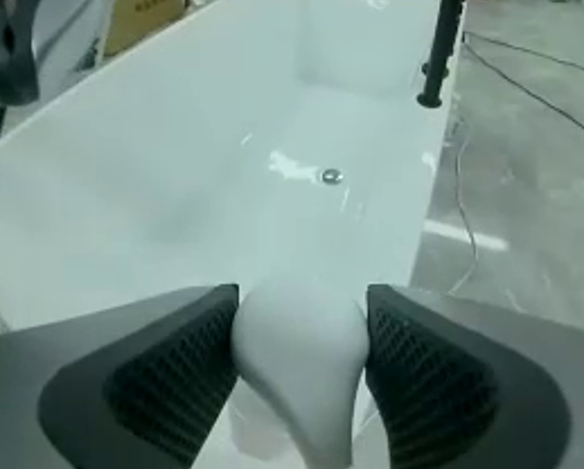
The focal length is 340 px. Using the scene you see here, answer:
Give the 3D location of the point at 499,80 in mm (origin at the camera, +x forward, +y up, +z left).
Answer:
(1461, 737, -1093)

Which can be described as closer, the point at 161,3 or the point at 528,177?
the point at 528,177

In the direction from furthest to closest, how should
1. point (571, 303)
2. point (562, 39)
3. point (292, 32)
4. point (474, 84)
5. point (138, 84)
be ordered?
point (562, 39) → point (474, 84) → point (292, 32) → point (571, 303) → point (138, 84)

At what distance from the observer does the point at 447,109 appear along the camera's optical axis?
51.7 cm

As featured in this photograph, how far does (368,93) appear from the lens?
1250mm

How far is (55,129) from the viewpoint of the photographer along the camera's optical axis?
611mm

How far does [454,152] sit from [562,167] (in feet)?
1.494

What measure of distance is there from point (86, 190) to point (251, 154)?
552 millimetres

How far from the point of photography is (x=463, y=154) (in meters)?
1.205

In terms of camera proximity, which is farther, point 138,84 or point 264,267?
point 264,267

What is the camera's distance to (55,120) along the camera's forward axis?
604mm

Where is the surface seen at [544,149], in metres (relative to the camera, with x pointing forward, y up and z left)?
(1.177, 0.282, -1.040)

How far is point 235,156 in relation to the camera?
111.7 centimetres

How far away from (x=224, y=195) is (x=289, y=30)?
0.702 meters

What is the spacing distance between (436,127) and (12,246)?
32.98 inches

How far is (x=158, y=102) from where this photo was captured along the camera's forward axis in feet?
2.664

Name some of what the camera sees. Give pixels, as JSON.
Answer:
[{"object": "small white bottle", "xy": [310, 402]}]

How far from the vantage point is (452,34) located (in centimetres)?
40.7
